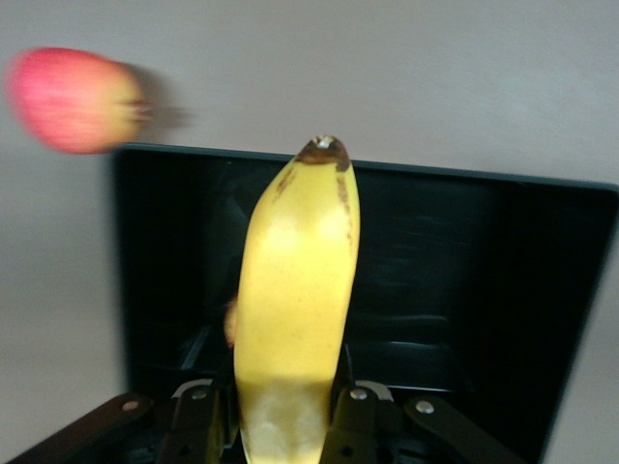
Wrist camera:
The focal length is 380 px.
Q1. Which of these is closer to the viewer: the yellow banana at 296,290 or pixel 506,194?
A1. The yellow banana at 296,290

Q2. What's the z-distance of the pale apple at 72,101 from the camera? A rough figure will do.
A2. 24 centimeters

Q3. What is the depth value of pixel 48,66? A rough figure will do.
A3. 24 centimeters

Q4. What depth would a depth sensor at the camera report for pixel 296,176? A rough figure will do.
A4. 11 centimeters

Q5. Checking: how far is pixel 128,347 from my camera right now? A rough figure will do.
A5. 27 centimeters

Q6. which of pixel 264,373 and pixel 395,312 does the camera see from farther away
A6. Pixel 395,312

Q7. need distance the yellow banana at 296,290 to pixel 48,66
A rough figure will do.
A7. 25 centimeters

Q8. How far back from the lens is pixel 264,196? A rough figure will do.
A8. 11 centimeters

